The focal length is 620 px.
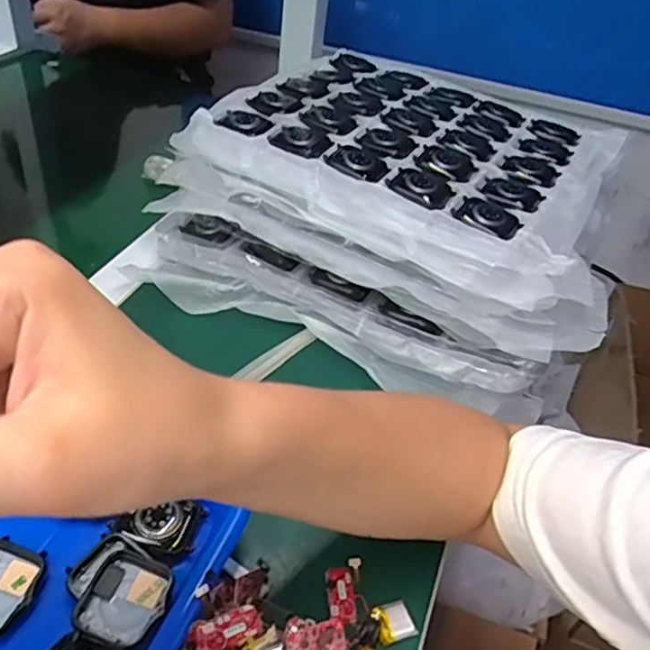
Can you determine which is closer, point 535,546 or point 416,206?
point 535,546

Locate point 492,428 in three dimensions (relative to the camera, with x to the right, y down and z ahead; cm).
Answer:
(8.8, 5.5, 32.7)

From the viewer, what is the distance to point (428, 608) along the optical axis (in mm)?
338

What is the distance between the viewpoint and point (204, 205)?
0.494 meters

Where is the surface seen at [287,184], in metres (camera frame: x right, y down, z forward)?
(-0.028, -0.104, 0.456)

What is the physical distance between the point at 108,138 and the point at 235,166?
898 mm

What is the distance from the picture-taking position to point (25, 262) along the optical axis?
6.07 inches

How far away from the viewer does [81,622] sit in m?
0.284

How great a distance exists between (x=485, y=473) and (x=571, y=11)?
746 millimetres

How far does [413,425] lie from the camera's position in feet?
0.935

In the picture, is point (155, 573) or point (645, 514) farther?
point (155, 573)

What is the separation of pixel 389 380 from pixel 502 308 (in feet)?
0.327

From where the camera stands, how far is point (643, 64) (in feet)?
2.719

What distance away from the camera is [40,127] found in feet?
2.962

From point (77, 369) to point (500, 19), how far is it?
3.273 feet

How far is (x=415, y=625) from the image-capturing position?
0.330 metres

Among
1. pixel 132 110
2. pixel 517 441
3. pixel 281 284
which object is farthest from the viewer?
pixel 132 110

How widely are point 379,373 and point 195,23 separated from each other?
0.817 m

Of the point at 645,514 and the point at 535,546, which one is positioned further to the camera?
the point at 535,546

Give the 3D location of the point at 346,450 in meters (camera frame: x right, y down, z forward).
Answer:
(0.008, 0.049, 0.240)

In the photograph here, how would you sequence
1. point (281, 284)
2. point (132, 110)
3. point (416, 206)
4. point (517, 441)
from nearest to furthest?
point (517, 441) → point (416, 206) → point (281, 284) → point (132, 110)

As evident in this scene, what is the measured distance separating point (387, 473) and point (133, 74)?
43.09 inches

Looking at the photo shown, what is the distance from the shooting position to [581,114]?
2.972ft
